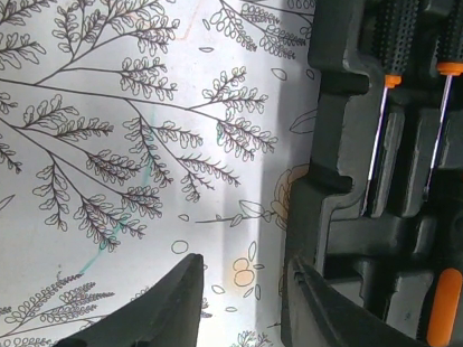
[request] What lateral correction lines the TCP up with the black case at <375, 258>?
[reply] 0.057 m to the right
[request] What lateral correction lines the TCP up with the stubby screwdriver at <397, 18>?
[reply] 0.051 m to the right
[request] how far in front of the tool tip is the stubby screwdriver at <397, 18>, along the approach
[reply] 0.059 m
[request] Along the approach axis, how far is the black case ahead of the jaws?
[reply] 0.024 m
